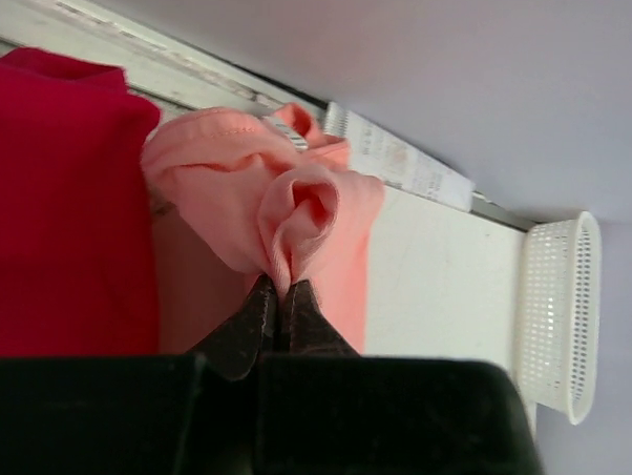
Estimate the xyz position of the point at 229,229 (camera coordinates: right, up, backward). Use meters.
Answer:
(-0.029, 0.003, -0.136)

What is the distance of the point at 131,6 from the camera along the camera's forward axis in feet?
0.725

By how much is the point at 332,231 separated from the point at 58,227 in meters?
0.124

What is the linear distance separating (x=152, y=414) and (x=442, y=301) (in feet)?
1.645

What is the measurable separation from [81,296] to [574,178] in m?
0.544

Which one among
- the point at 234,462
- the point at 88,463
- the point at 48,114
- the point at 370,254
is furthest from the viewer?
the point at 370,254

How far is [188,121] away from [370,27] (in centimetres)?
13.5

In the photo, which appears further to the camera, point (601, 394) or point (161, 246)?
point (601, 394)

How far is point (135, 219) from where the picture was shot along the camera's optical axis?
0.190 meters

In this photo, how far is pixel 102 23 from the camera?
221 millimetres

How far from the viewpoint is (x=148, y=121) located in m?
0.193

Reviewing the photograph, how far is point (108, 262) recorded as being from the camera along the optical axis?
18.5cm

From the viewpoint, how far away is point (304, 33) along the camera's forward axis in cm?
23.9

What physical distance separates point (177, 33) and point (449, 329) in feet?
1.444

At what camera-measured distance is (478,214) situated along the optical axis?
1.989 ft

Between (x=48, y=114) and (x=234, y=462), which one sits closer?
(x=234, y=462)

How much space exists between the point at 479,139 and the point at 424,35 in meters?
0.195

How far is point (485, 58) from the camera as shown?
0.249 m

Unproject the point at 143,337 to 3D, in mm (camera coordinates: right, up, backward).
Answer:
(-82, -48, -192)

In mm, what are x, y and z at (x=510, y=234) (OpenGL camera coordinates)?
(318, 4, -682)

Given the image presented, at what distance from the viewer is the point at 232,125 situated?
0.474 feet

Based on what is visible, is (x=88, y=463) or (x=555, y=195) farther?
(x=555, y=195)

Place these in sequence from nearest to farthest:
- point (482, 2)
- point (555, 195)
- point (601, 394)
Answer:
point (482, 2)
point (555, 195)
point (601, 394)
